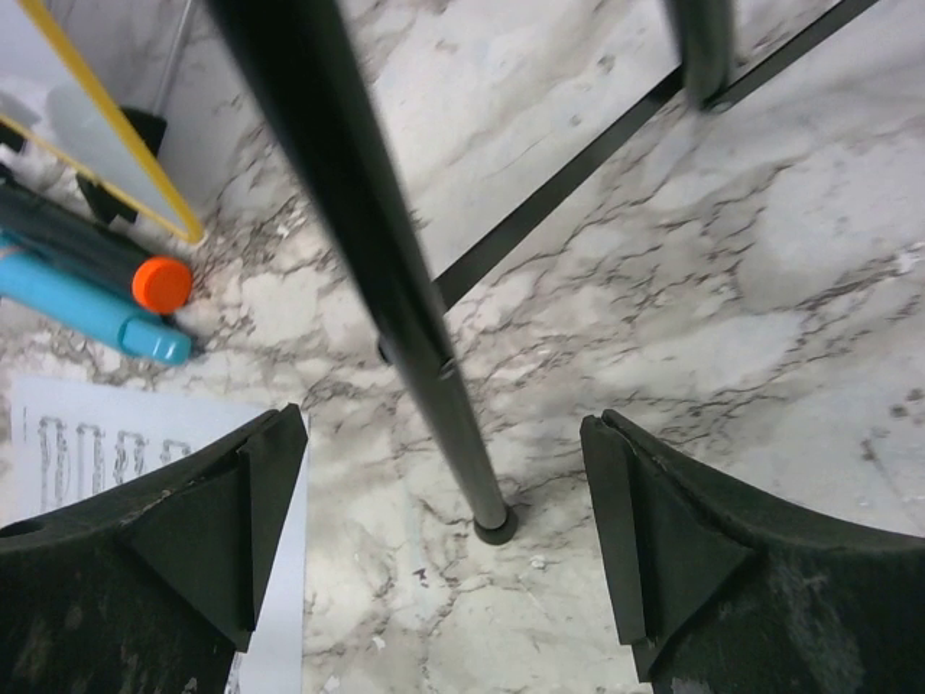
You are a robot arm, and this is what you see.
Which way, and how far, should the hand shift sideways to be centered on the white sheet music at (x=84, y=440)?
Left by 264 millimeters.
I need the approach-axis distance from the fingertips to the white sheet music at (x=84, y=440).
About 128 millimeters.
